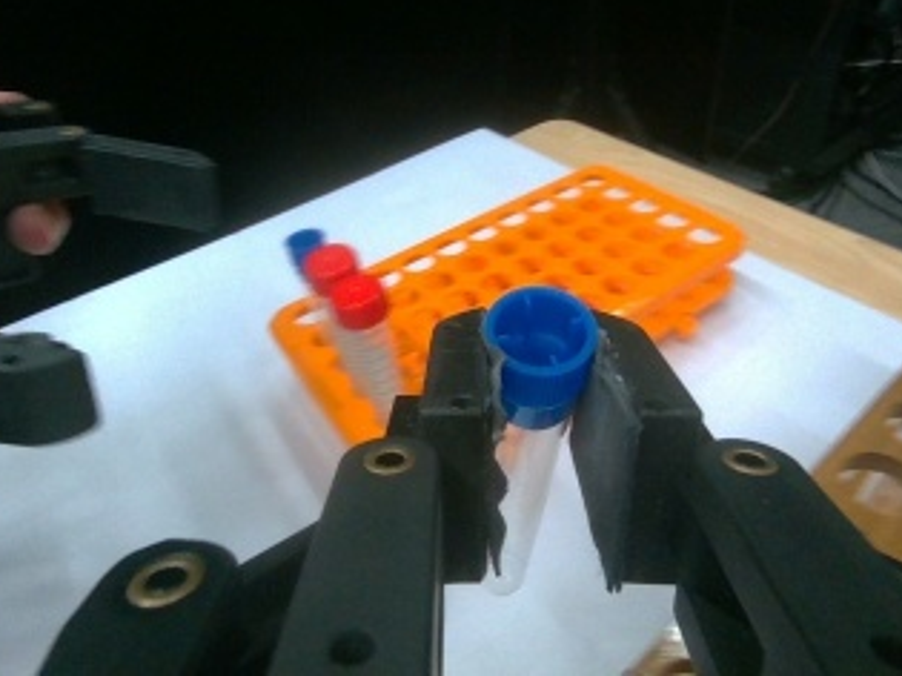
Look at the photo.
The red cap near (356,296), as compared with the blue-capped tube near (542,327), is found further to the left in the image.
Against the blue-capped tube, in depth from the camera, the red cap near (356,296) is farther.
